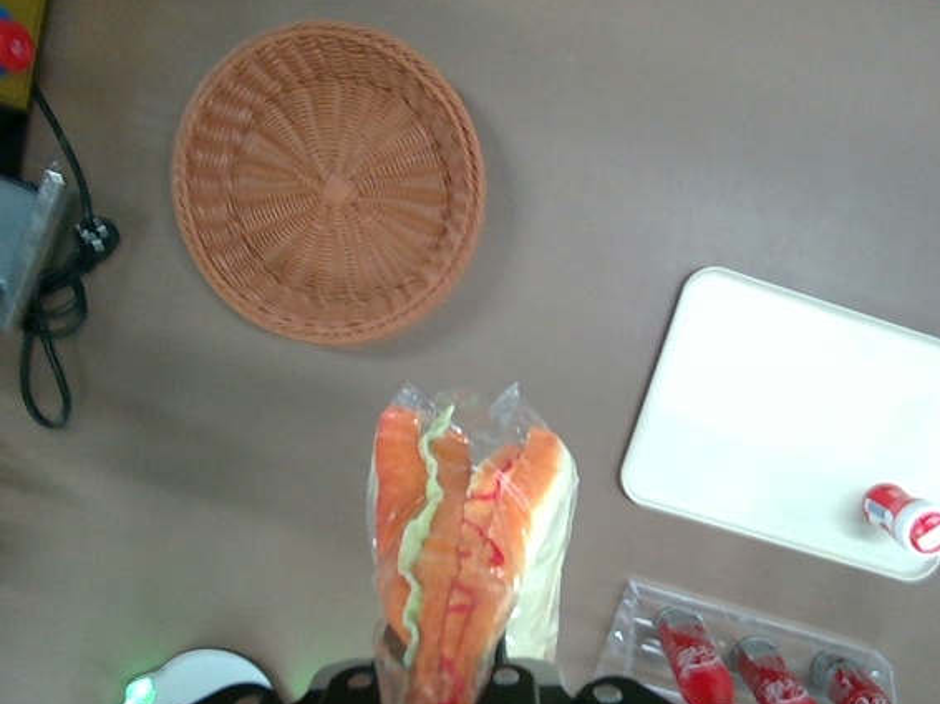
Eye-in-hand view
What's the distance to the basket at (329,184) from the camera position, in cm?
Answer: 63.6 centimetres
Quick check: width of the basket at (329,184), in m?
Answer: 0.292 metres
